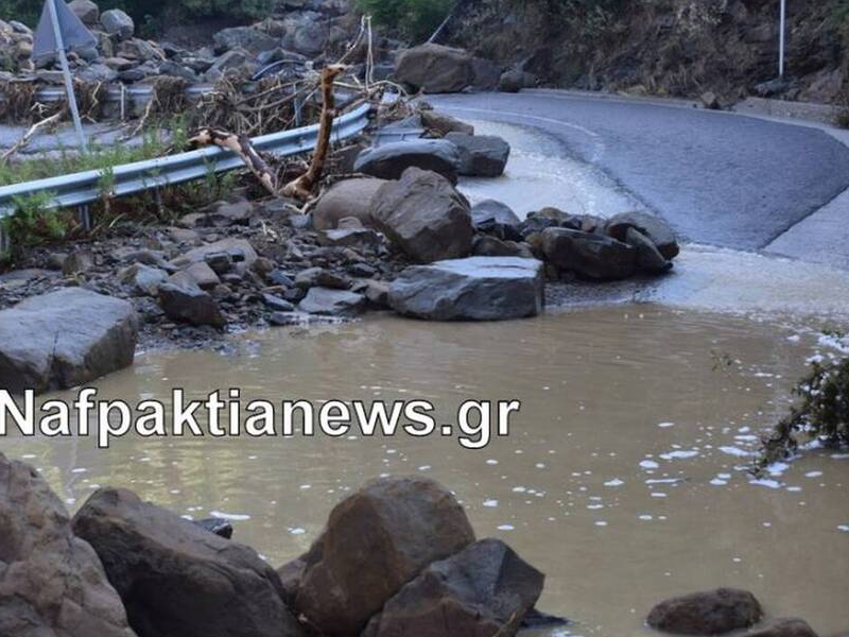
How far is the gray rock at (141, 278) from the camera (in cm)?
1019.5
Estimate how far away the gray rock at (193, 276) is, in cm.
1020.3
